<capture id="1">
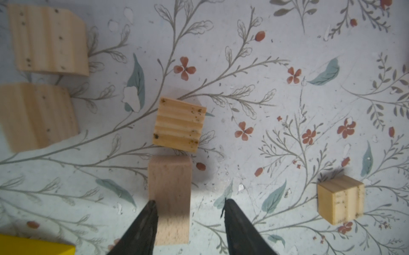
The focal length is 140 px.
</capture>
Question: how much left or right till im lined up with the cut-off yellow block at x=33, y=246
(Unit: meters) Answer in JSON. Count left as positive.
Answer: {"left_m": 0.112}

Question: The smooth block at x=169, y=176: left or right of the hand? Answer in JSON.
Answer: {"estimate": "left"}

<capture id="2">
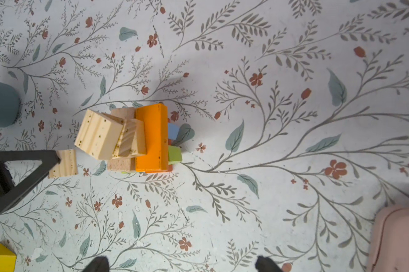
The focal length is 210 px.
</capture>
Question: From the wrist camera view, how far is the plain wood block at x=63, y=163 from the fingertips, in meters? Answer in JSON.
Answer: {"estimate_m": 0.219}

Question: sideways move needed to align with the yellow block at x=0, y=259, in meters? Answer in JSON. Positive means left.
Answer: {"left_m": 0.304}

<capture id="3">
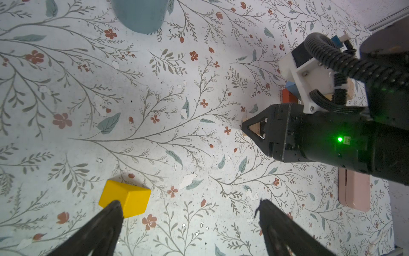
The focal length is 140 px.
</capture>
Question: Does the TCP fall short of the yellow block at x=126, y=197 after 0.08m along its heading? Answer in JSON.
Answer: {"estimate": false}

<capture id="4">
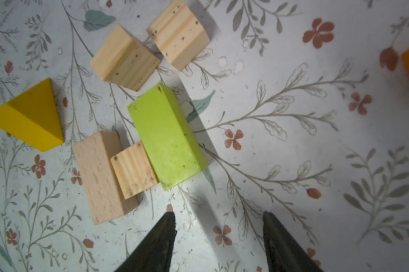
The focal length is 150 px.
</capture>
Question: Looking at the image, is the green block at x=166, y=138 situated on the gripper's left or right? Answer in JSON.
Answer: {"estimate": "left"}

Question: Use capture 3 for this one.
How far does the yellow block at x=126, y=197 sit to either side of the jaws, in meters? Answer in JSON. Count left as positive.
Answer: {"left_m": 0.074}

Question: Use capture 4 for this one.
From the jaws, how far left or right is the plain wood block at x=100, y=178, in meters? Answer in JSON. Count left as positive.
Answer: {"left_m": 0.086}

